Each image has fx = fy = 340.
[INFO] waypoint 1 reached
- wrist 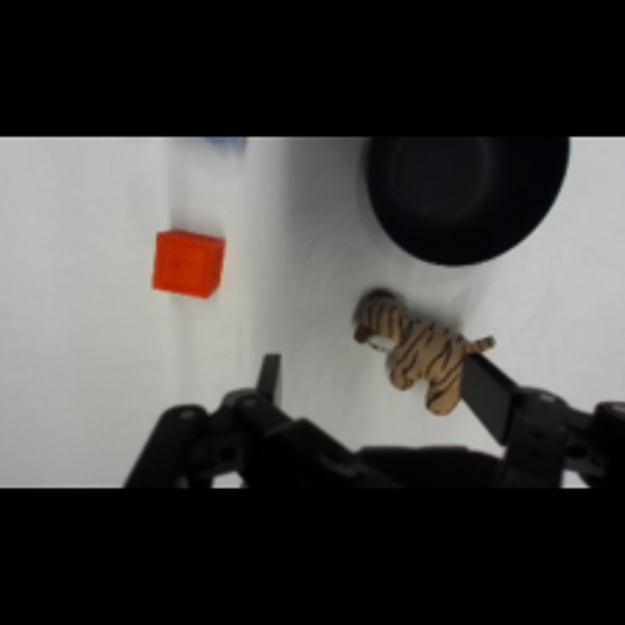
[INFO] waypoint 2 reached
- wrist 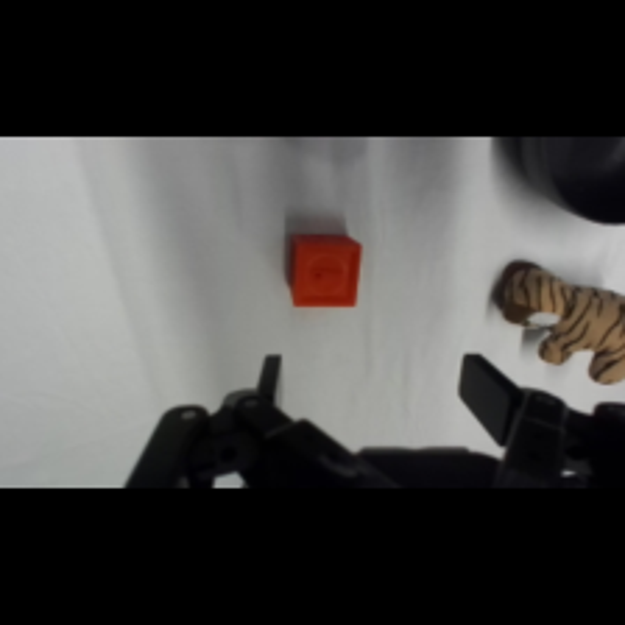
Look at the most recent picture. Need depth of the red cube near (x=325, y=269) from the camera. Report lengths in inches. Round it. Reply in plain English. About 11 inches.
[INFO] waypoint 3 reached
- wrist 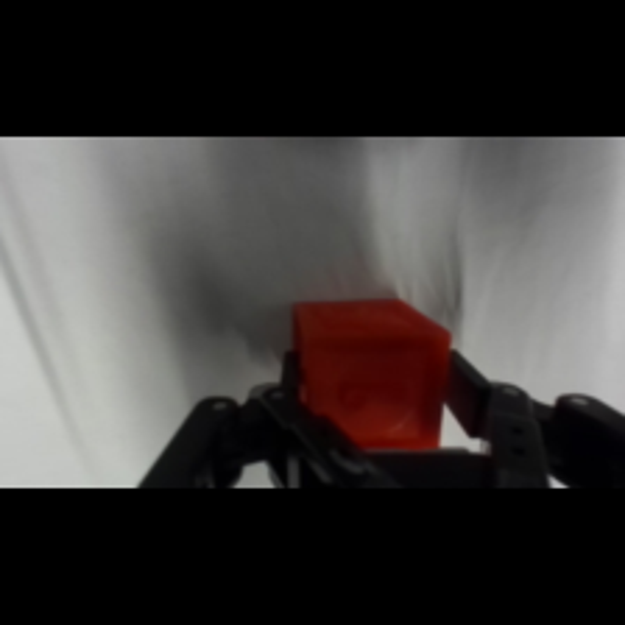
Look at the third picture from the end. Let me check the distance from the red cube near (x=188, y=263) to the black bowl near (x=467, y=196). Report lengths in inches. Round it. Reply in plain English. It's about 12 inches.
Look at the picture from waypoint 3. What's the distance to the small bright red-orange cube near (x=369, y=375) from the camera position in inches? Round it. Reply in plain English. That's 5 inches.
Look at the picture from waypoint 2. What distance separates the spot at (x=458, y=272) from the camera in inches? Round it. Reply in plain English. Estimated at 14 inches.
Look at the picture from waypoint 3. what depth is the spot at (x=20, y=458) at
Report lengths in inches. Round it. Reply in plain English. The spot at (x=20, y=458) sits about 7 inches away.
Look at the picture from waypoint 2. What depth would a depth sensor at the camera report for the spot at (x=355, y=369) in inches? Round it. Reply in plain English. Looks like 15 inches.
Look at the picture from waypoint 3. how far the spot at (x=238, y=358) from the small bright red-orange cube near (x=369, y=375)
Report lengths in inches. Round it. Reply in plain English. Best guess: 3 inches.
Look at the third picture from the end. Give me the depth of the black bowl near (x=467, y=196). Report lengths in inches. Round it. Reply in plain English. The camera is 14 inches from the black bowl near (x=467, y=196).
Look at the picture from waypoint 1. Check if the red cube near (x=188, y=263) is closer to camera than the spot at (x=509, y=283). yes
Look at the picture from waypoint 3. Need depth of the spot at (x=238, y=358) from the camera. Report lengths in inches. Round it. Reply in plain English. Somewhere near 7 inches.
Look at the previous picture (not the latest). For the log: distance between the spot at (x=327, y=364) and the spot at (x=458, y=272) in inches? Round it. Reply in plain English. Around 7 inches.
